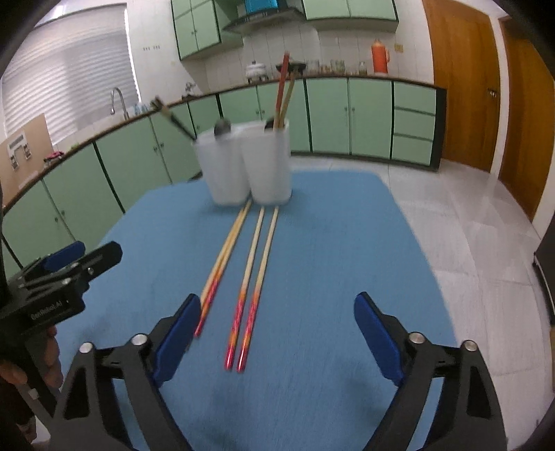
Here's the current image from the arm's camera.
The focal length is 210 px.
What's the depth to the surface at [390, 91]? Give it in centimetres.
about 120.1 cm
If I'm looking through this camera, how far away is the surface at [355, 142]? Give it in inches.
about 64.1 in
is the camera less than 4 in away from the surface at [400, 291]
no
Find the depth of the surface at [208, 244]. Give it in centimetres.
about 28.5 cm
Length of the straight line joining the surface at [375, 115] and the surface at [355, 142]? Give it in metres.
about 0.311 m
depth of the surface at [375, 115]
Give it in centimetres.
about 139.5 cm
